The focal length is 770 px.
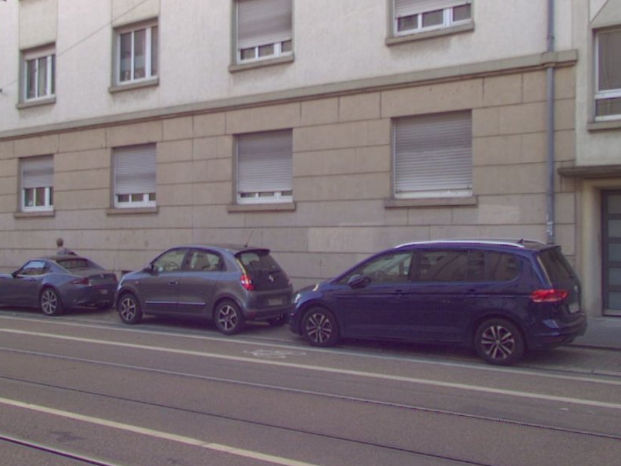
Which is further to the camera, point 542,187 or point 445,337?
point 542,187

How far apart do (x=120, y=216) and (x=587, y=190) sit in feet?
37.8

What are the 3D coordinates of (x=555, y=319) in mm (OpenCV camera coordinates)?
(3147, 1089, 10447)

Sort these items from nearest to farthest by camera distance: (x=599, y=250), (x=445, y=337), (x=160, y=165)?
(x=445, y=337), (x=599, y=250), (x=160, y=165)

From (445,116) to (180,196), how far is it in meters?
6.94

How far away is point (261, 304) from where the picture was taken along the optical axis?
43.9ft

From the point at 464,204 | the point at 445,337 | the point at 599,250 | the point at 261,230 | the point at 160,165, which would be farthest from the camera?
the point at 160,165

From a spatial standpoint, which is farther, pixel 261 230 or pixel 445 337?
pixel 261 230

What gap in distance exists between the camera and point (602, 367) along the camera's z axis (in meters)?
10.5

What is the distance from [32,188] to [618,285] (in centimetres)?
1611

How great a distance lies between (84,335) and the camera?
41.7ft

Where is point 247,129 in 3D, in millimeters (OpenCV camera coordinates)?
(-1495, -2360, 17850)

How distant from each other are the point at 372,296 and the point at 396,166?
5075mm

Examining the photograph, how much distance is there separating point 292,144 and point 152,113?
429 centimetres

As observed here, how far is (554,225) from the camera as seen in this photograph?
1406 cm

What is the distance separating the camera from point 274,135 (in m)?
17.7

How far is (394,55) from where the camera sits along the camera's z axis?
625 inches

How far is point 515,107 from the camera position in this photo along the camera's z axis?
574 inches

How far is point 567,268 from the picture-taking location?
35.2 feet

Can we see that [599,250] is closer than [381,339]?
No

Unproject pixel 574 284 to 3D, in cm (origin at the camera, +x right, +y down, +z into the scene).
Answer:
(350, 66, 1076)

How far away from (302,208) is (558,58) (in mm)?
5952

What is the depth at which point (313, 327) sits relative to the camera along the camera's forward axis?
477 inches
